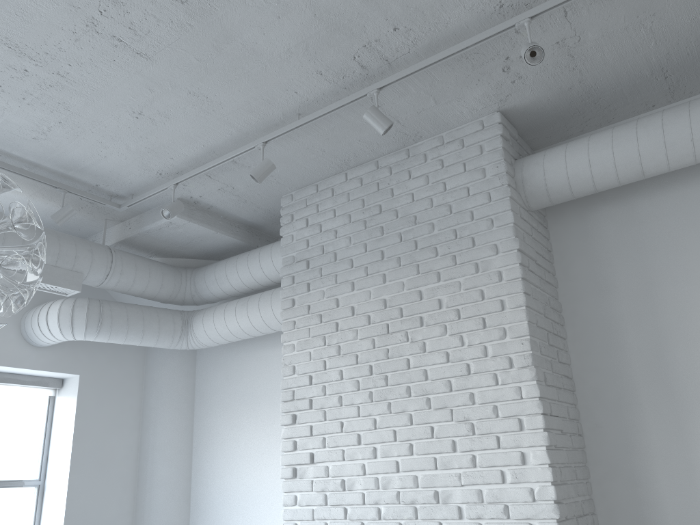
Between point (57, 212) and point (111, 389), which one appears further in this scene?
point (111, 389)

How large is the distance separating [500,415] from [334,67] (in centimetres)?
191

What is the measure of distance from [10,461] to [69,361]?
22.6 m

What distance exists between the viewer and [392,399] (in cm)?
337

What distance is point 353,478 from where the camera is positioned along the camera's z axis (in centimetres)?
340

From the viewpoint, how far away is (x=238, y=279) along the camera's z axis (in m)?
4.58

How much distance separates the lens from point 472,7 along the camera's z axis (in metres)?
2.67

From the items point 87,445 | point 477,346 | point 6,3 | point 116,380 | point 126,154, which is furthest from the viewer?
point 116,380

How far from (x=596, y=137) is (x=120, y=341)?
350cm

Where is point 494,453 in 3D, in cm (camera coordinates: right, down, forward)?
(70, 93, 295)

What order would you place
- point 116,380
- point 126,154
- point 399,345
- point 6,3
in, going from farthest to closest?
point 116,380, point 126,154, point 399,345, point 6,3

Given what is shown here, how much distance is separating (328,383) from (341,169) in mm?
1388

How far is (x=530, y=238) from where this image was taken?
3339 mm

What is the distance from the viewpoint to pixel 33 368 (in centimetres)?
447

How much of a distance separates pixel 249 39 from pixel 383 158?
1.29 m

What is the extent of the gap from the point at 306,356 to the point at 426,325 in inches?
34.3

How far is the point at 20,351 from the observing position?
4430mm

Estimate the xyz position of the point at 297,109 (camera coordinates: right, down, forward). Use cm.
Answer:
(-29, -84, 334)

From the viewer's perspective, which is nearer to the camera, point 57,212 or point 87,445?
point 57,212

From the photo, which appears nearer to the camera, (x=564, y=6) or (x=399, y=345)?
(x=564, y=6)

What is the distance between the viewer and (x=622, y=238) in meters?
3.42

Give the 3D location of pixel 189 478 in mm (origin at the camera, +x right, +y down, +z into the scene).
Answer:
(-1322, 1771, 4977)

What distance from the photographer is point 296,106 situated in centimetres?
331
